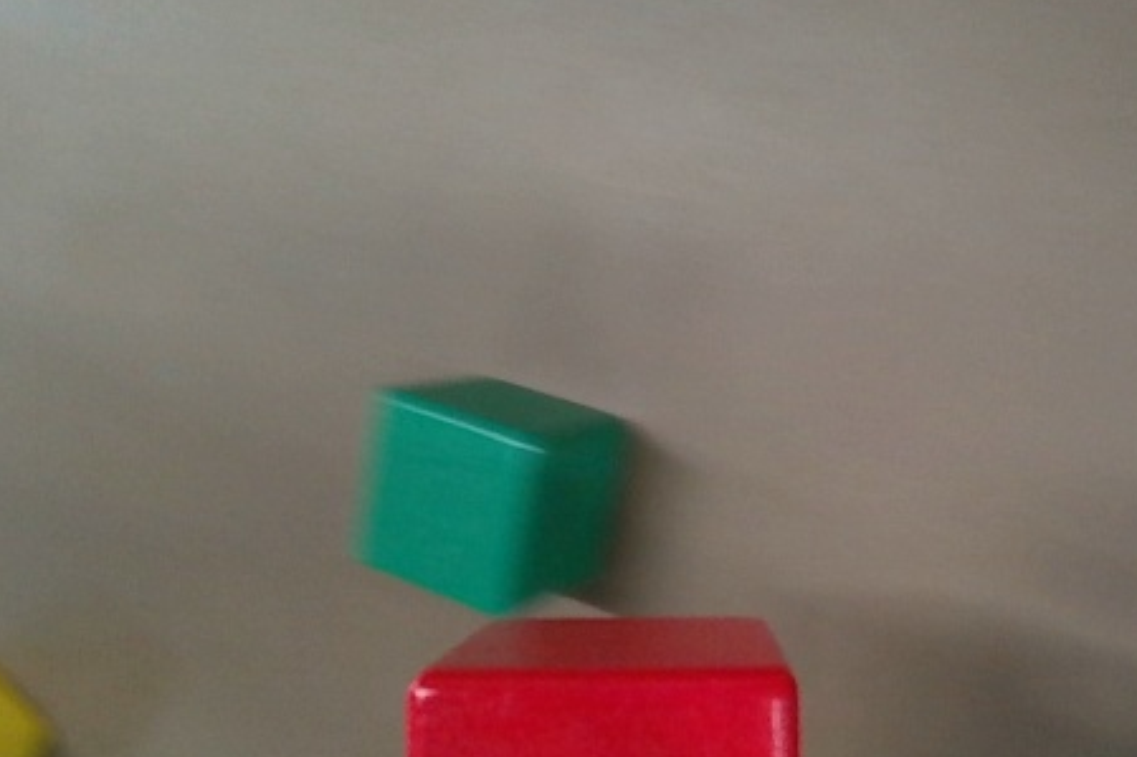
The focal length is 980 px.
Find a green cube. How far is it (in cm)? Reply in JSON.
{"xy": [489, 494], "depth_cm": 23.2}
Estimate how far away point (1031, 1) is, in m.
0.22
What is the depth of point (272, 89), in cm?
30.0
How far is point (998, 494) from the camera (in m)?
0.24
